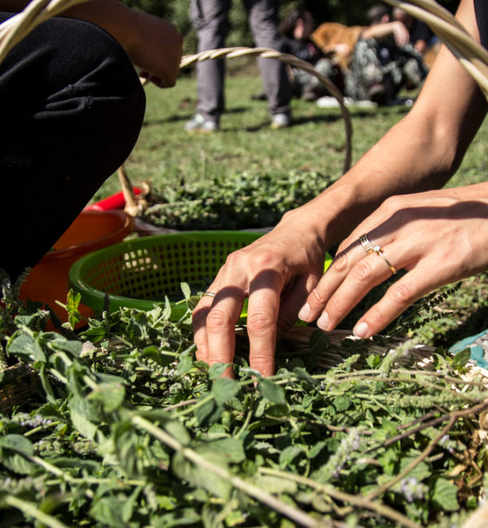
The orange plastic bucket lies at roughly 1.03 m from the camera.
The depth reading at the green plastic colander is 1.09 m.
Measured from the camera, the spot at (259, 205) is 1.22 m away.
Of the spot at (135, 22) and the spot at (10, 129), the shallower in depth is the spot at (10, 129).
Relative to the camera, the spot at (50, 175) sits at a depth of 0.84 m.
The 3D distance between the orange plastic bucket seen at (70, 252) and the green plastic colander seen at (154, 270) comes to 0.12 m.
